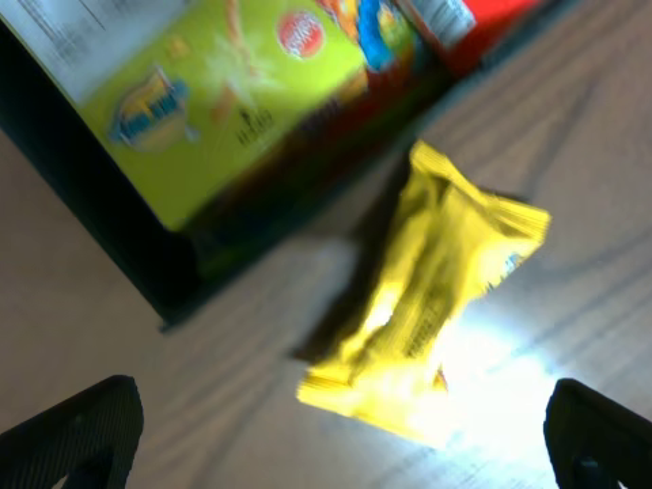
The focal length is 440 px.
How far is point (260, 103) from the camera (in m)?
0.134
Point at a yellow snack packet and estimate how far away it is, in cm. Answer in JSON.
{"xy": [432, 299], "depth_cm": 16.8}
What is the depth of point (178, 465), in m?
0.215
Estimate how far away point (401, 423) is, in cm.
19.2
